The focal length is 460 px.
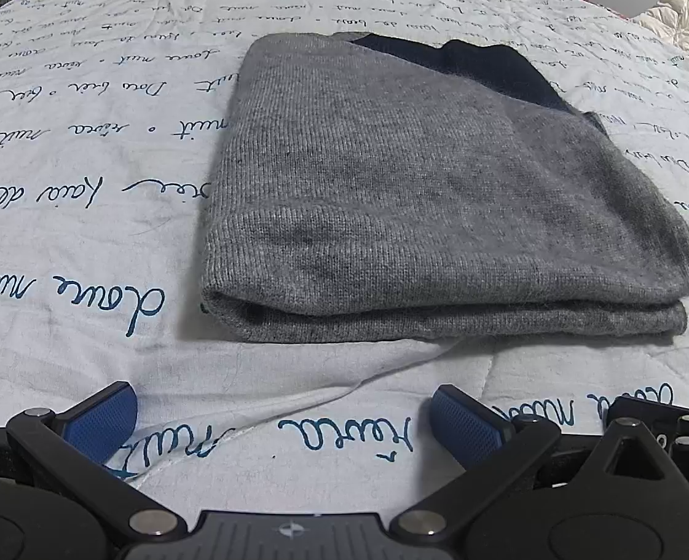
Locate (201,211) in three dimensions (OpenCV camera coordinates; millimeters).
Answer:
(-62, -30, 191)

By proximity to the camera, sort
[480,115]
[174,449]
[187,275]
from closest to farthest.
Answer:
[174,449]
[187,275]
[480,115]

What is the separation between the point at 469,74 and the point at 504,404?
221 millimetres

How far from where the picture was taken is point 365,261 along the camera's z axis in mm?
147

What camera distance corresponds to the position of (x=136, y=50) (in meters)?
0.34

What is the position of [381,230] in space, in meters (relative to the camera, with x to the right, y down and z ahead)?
(0.013, -0.017, 0.154)

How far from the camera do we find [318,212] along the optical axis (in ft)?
0.51

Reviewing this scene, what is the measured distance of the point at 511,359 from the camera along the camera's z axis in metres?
0.16

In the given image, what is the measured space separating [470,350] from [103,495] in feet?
0.44

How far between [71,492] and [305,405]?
0.09m

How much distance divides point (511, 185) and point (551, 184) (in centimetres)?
2.0

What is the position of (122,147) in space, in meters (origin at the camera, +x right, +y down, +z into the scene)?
(-0.120, -0.074, 0.223)

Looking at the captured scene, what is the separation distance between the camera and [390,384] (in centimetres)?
15.1

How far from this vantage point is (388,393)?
0.15 m

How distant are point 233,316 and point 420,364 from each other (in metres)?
0.07

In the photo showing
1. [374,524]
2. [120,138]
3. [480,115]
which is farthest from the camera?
[120,138]

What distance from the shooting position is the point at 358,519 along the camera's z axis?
6.3 centimetres

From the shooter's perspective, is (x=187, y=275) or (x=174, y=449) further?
(x=187, y=275)

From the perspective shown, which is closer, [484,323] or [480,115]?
[484,323]

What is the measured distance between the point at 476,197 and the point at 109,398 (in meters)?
0.15

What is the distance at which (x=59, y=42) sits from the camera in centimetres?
37.0

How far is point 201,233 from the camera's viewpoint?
0.597 feet

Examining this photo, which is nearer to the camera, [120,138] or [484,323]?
[484,323]
